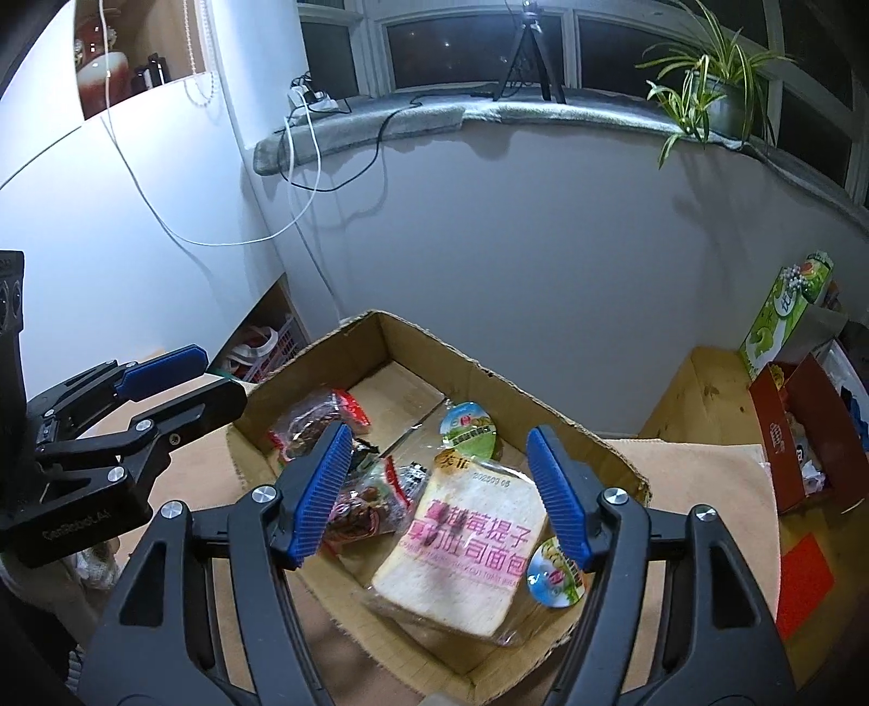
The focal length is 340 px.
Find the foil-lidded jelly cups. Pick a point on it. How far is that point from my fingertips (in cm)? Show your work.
Where the fingertips would meet: at (440, 435), depth ≈ 12.9 cm
Foil-lidded jelly cups: at (470, 432), depth ≈ 23.6 cm
Forward = object depth − fingertip depth = 23.6 − 12.9 = 10.7 cm
Right of the fingertips ≈ 2.3 cm
Down from the fingertips ≈ 2.8 cm
Total distance = √(forward² + right² + down²) = √(10.7² + 2.3² + 2.8²) = 11.3 cm
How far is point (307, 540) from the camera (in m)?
0.067
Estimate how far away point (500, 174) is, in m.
0.476
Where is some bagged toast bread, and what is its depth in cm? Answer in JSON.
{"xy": [467, 549], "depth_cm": 16.3}
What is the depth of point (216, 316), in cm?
55.9
